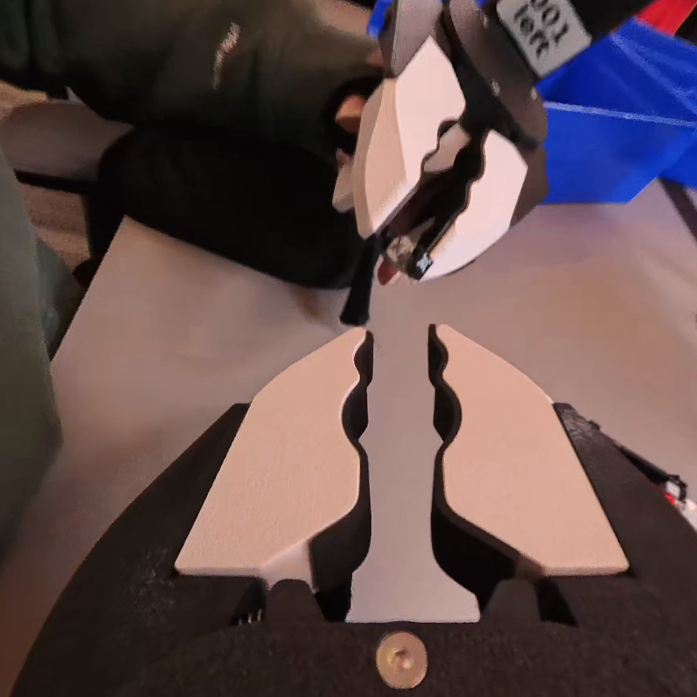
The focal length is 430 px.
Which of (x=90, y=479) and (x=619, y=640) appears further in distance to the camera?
(x=90, y=479)

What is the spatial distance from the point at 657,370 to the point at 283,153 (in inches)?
13.45

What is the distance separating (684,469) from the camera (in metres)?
0.27

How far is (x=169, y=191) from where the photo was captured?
0.28 m

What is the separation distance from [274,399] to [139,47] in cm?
28.7

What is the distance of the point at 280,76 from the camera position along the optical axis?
0.878ft

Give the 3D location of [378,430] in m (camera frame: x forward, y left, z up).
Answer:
(0.241, -0.019, -0.047)

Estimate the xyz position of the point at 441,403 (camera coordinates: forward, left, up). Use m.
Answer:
(0.100, -0.023, -0.013)

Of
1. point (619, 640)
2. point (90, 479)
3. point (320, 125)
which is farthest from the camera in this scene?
point (320, 125)

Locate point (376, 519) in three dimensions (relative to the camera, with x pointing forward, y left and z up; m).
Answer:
(0.213, -0.016, -0.086)

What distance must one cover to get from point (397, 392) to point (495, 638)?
0.691ft

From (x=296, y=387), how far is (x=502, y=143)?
14.4cm

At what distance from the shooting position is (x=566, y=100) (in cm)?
53.5

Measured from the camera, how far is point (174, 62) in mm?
282

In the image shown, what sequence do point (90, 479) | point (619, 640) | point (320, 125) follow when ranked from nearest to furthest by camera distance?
point (619, 640) → point (90, 479) → point (320, 125)

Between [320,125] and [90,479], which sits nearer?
[90,479]

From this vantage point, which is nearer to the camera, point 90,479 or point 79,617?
point 79,617

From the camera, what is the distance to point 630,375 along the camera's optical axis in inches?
12.30

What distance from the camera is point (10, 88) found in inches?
52.31

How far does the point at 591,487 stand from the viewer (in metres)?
0.07

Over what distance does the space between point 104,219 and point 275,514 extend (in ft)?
1.21

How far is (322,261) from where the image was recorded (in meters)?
0.28

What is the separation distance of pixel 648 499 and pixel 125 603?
82 millimetres
